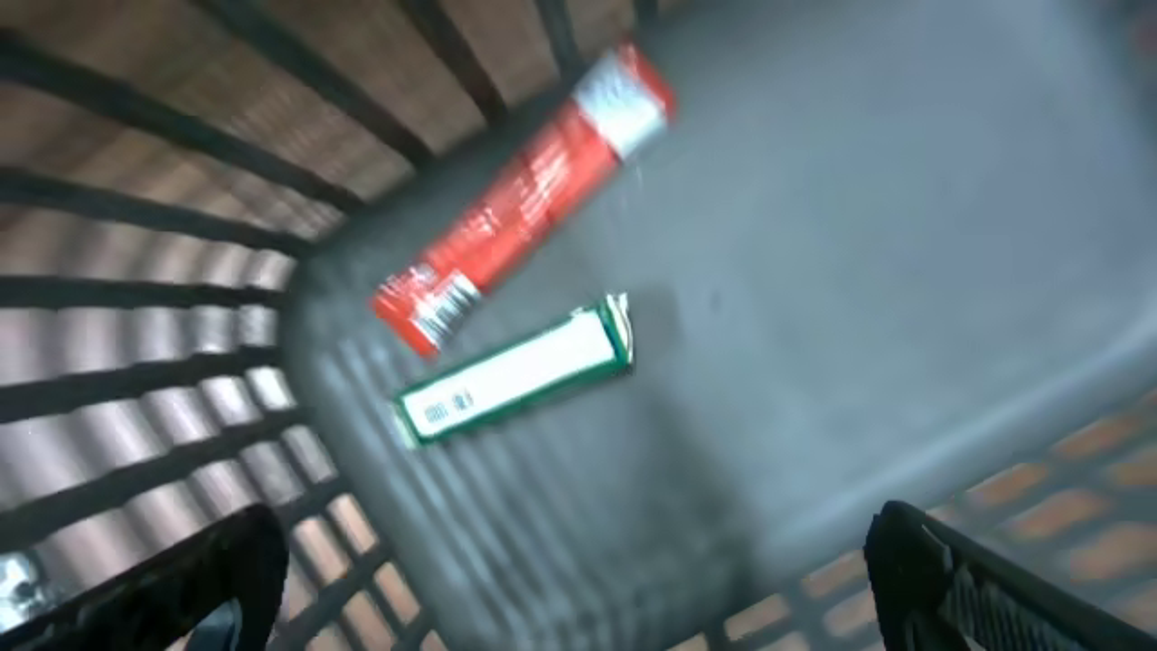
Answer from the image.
5 cm of clearance, enough for the green-and-white box?
(A) No (B) Yes
B
What's the real length of the green-and-white box, longest dimension?
(A) 4.8 cm (B) 9.8 cm
B
Give an estimate of the distance between the green-and-white box @ (516,369) and the red tube @ (526,201).
(A) 7.1 cm (B) 14.2 cm
A
